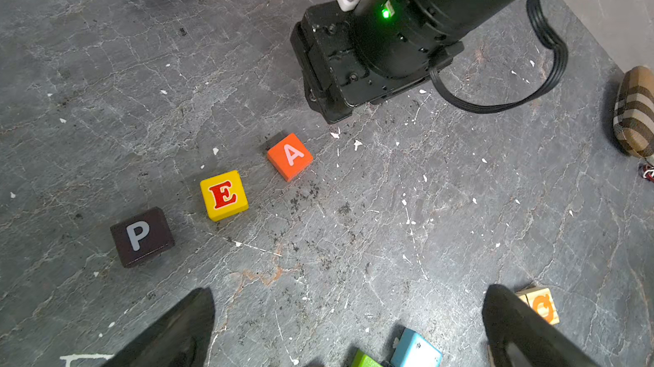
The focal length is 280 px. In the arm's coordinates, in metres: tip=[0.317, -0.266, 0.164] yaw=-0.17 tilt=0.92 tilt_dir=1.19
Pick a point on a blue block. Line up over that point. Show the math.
Blue block: at (417, 358)
Going straight down, the gripper lands at: (299, 292)
Error right in the picture: about 0.094 m
Error up in the picture: about -0.044 m
Picture right, in the arm's axes = (cos(yaw), sin(yaw)) = (cos(-0.17), sin(-0.17)) = (0.986, -0.169)
Picture up, in the arm's axes = (-sin(yaw), cos(yaw)) = (0.169, 0.986)
Move = error right * picture right + error up * picture up = 0.094 * (0.986, -0.169) + (-0.044) * (0.169, 0.986) = (0.085, -0.059) m
Goal = tip + move = (0.317, -0.266) + (0.085, -0.059) = (0.402, -0.325) m
Distance to move = sqrt(0.085^2 + (-0.059)^2) = 0.103 m
Lined up already (within 0.02 m)? 0.103 >= 0.02, so no
